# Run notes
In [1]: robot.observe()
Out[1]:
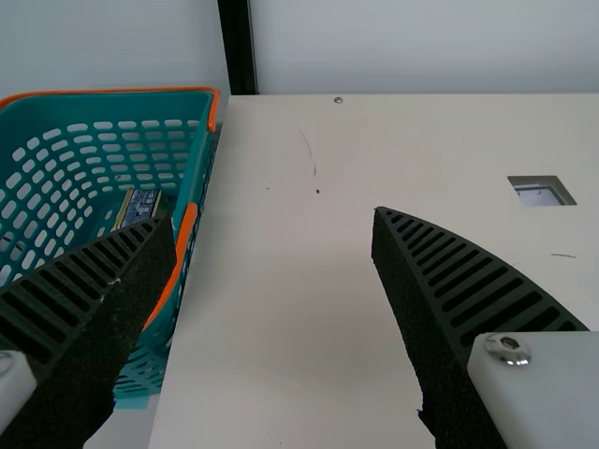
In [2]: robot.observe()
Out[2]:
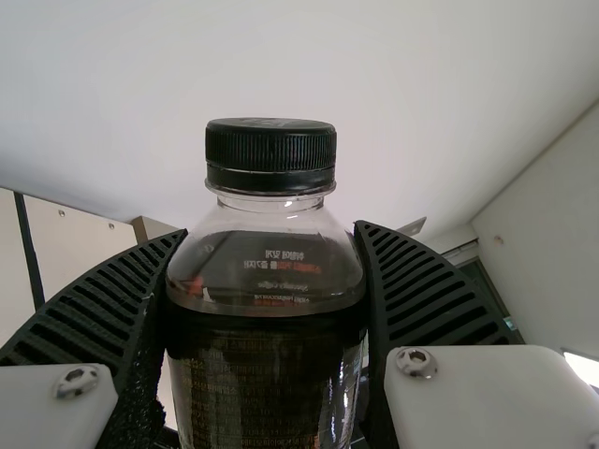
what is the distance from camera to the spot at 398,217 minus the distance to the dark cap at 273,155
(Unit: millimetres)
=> 1667 mm
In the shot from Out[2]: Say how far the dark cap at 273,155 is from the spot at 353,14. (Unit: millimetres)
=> 620 mm
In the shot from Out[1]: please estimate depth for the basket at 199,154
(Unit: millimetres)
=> 396 mm
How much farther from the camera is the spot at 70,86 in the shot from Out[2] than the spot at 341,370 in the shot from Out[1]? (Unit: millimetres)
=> 228 mm
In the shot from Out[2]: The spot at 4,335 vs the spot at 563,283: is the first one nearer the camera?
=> yes
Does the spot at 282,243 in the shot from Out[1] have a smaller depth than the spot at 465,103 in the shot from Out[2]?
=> yes
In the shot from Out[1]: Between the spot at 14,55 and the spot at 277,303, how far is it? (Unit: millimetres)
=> 590 mm
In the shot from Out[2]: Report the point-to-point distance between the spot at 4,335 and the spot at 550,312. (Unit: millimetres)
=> 2520 mm
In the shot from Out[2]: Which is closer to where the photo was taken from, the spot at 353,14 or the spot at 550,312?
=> the spot at 353,14
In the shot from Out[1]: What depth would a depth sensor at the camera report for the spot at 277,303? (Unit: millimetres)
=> 345 mm
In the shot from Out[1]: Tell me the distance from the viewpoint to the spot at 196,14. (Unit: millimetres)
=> 529 mm
